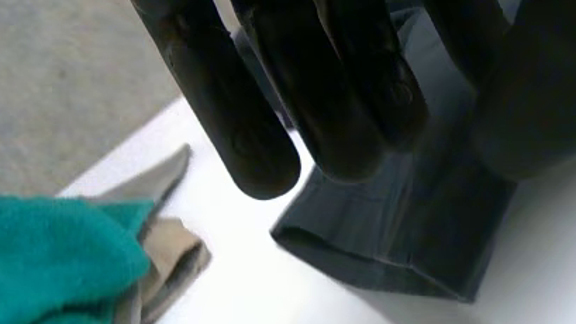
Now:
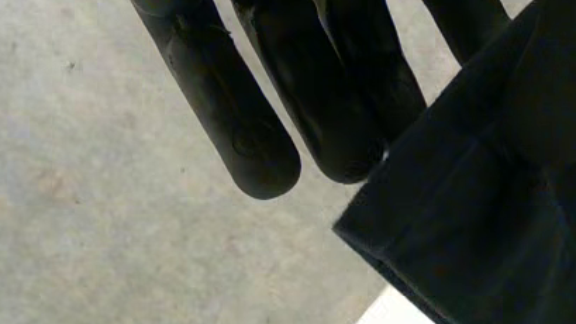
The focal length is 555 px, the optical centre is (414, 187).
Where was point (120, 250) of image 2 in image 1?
out of view
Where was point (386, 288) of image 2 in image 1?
hidden
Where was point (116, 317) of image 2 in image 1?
out of view
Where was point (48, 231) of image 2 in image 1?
out of view
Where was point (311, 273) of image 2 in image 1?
[124, 30]
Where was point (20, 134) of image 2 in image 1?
out of view
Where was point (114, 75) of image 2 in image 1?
out of view
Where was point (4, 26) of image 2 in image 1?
out of view
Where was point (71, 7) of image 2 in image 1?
out of view
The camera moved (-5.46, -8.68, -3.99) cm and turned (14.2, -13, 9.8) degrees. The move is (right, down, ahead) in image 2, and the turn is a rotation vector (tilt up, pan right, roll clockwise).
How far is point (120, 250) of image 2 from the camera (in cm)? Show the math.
In image 1: out of view, so can't triangulate
Depth ≈ 67.1 cm
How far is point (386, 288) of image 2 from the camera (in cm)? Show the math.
In image 1: hidden, so can't triangulate
Depth ≈ 81.4 cm
